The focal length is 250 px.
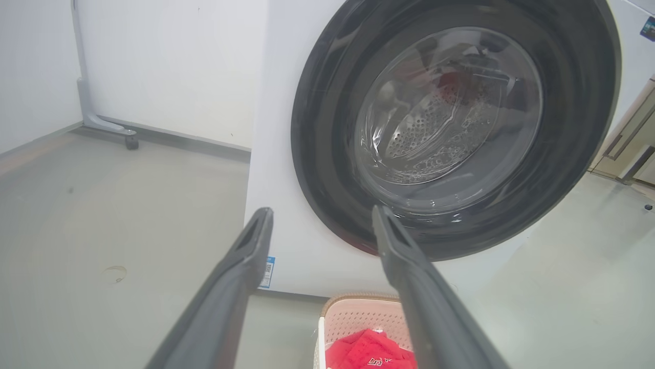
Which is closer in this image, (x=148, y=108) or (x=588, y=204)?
(x=148, y=108)

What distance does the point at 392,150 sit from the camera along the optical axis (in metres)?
0.444

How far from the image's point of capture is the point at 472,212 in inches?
18.11

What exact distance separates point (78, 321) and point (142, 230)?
0.284 metres

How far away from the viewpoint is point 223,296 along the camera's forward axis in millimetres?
70

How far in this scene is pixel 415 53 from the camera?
13.48 inches

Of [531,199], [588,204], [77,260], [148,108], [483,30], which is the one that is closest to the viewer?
[483,30]

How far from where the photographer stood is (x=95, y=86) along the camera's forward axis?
100.4cm

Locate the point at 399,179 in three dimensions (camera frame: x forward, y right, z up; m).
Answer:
(0.467, 0.132, 0.033)

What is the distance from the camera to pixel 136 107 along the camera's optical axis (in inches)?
41.73

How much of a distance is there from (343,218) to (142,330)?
0.472m

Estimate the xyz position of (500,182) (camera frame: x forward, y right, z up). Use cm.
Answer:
(44.3, 30.6, 2.6)

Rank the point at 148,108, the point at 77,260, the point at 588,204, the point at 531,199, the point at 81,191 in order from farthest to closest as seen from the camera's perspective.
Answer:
the point at 588,204 → the point at 148,108 → the point at 81,191 → the point at 77,260 → the point at 531,199

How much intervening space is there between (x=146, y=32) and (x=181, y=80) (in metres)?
0.193

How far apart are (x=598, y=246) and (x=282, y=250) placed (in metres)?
1.834

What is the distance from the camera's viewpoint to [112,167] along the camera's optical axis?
93.2 cm

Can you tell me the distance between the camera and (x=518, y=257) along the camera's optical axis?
3.531ft

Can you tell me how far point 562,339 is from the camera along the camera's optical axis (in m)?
0.745

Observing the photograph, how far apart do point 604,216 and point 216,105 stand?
2.496 meters

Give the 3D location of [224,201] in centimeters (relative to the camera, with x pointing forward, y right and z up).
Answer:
(92.4, -38.0, -1.6)

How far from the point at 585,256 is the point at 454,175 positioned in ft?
4.511

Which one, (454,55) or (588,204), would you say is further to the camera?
(588,204)

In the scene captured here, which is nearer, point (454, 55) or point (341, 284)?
point (454, 55)
